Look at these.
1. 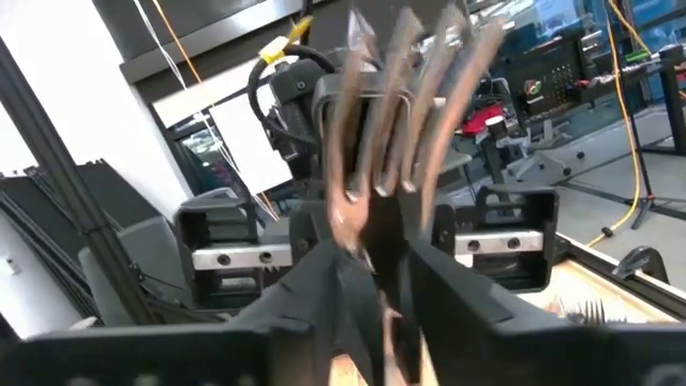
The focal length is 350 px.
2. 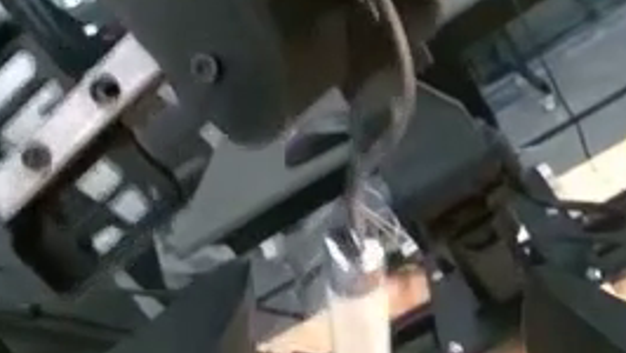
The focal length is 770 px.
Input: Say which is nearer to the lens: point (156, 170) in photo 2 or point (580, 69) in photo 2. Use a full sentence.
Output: In the comparison between point (156, 170) in photo 2 and point (580, 69) in photo 2, the closer to the camera is point (156, 170) in photo 2.
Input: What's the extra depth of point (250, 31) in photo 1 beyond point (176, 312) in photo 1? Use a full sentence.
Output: The depth of point (250, 31) in photo 1 exceeds that of point (176, 312) in photo 1 by 245 centimeters.
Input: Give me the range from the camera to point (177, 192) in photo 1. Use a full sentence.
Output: The distance from the camera to point (177, 192) in photo 1 is 331 centimeters.
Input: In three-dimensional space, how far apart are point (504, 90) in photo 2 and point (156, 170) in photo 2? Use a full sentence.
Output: The actual distance between point (504, 90) in photo 2 and point (156, 170) in photo 2 is close to 346 centimeters.
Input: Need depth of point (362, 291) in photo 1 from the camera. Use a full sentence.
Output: Point (362, 291) in photo 1 sits 11 centimeters from the camera.
